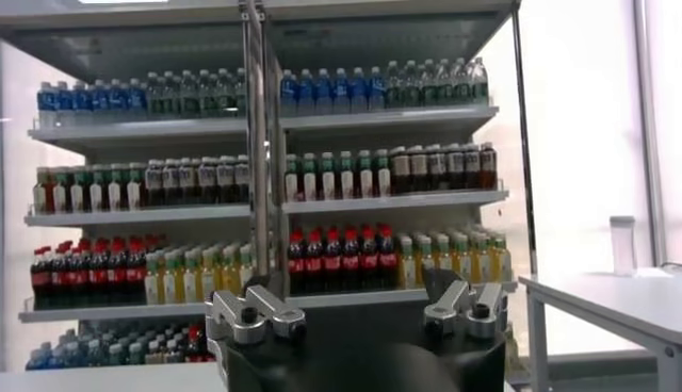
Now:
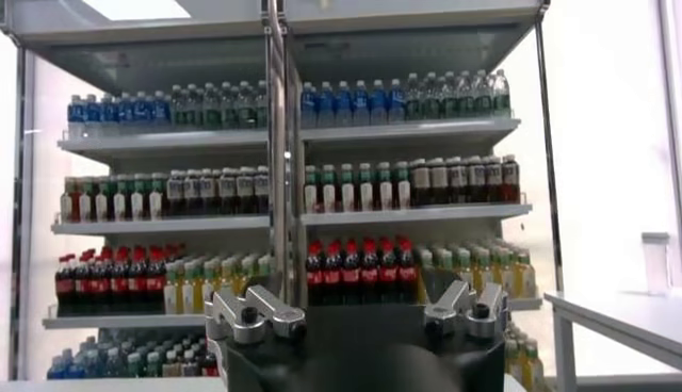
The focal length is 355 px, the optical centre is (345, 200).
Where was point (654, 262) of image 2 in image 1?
[621, 245]
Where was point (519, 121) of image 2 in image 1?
[497, 109]
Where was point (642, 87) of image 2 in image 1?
[615, 76]
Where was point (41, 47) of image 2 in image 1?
[7, 32]
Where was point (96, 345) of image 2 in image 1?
[76, 338]
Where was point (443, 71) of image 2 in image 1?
[423, 59]
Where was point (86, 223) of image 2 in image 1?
[62, 214]
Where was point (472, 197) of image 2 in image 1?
[451, 184]
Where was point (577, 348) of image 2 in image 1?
[548, 329]
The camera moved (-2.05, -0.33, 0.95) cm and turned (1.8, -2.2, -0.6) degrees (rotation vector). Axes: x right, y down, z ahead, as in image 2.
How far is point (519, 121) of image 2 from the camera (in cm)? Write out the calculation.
Same point in image 1: (497, 109)
Lens distortion: small
With the camera's turn undone = (497, 109) rotated by (-1.8, 2.2, 0.6) degrees = (513, 121)
Disparity in x = 513 - 519 = -6 px, too small to triangulate
Estimated depth ≈ 137.4 cm
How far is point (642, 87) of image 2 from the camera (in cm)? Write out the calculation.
Same point in image 1: (615, 76)
Lens distortion: small
With the camera's turn undone = (615, 76) rotated by (-1.8, 2.2, 0.6) degrees = (635, 88)
Disparity in x = 635 - 642 = -7 px, too small to triangulate
Estimated depth ≈ 189.1 cm
